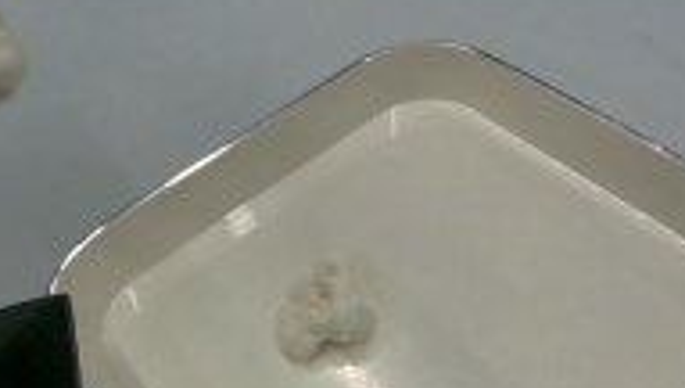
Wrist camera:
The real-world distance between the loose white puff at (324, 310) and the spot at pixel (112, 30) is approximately 19.9 cm.
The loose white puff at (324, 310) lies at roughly 19.3 cm from the camera.
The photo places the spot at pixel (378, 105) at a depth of 25.7 cm.
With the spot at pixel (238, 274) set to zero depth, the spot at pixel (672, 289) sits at -3.6 cm.
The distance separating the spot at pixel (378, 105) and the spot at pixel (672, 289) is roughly 11.1 cm.
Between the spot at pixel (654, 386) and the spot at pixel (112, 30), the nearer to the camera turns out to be the spot at pixel (654, 386).
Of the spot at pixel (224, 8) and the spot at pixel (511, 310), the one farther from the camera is the spot at pixel (224, 8).
